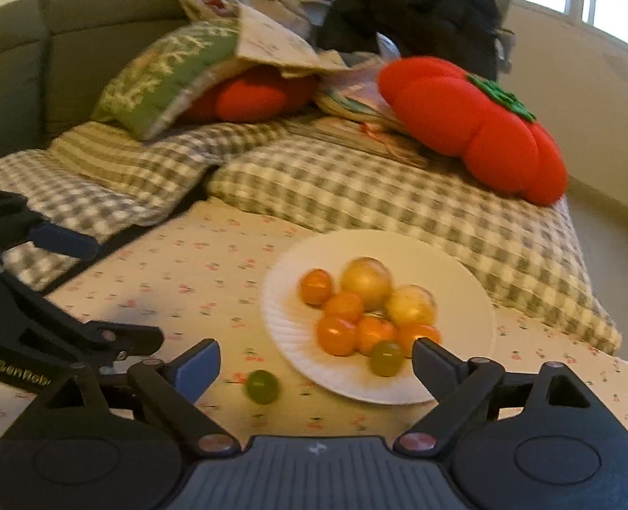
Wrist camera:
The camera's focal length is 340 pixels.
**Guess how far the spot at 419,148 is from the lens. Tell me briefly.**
The depth is 54 centimeters.

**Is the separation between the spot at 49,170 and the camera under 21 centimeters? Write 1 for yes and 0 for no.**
0

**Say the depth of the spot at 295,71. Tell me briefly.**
About 56 centimeters.

